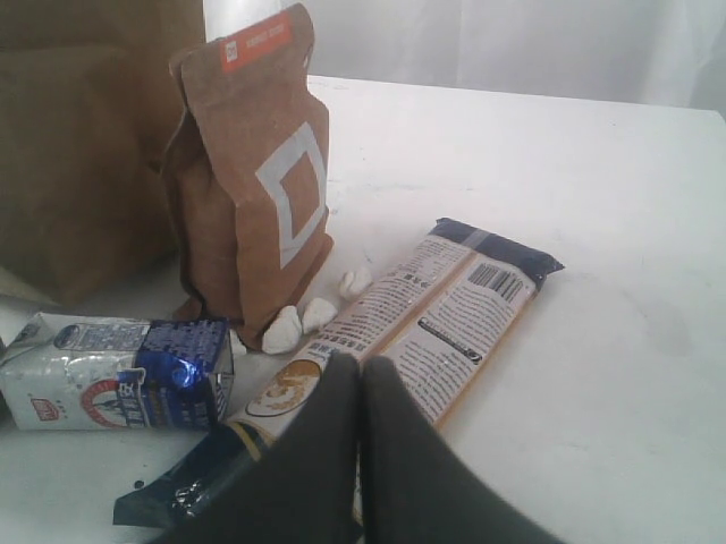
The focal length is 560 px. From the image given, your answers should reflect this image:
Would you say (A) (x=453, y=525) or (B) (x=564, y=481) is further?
(B) (x=564, y=481)

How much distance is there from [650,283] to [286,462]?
407 millimetres

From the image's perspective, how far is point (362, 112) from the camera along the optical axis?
65.7 centimetres

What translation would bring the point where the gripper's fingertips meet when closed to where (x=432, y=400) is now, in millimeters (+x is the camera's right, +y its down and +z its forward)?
(38, 49, 176)

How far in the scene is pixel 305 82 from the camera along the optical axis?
0.339m

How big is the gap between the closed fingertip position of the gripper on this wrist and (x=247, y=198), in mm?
186

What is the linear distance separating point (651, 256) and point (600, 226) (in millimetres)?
50

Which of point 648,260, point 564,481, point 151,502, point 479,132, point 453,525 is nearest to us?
point 453,525

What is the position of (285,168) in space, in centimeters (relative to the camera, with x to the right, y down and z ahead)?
(-4.4, -4.7, 32.5)

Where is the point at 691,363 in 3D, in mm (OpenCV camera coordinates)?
(207, 72, 354)

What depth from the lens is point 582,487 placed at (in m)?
0.283

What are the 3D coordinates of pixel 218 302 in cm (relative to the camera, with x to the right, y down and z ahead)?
(-8.6, 3.2, 33.4)

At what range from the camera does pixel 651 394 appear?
333 mm

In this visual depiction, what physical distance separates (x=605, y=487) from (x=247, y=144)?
0.827ft

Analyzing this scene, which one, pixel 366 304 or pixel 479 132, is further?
pixel 479 132

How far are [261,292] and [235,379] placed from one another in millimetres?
53

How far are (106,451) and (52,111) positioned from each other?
0.572 feet

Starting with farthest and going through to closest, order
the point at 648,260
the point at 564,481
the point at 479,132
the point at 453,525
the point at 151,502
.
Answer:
the point at 479,132
the point at 648,260
the point at 564,481
the point at 151,502
the point at 453,525

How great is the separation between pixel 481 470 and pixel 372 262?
181 millimetres

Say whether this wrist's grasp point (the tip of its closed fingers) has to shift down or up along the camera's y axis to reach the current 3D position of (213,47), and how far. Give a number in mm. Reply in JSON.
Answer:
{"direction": "up", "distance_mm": 123}

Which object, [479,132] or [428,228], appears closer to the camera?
[428,228]

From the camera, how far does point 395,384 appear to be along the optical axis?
0.100 m

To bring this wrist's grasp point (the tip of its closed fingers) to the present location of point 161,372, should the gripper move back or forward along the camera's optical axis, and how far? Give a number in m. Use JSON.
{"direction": "forward", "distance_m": 0.150}

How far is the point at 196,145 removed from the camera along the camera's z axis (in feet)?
0.916

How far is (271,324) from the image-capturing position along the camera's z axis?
1.145 feet

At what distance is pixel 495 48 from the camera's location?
0.766 meters

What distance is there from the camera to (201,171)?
0.281m
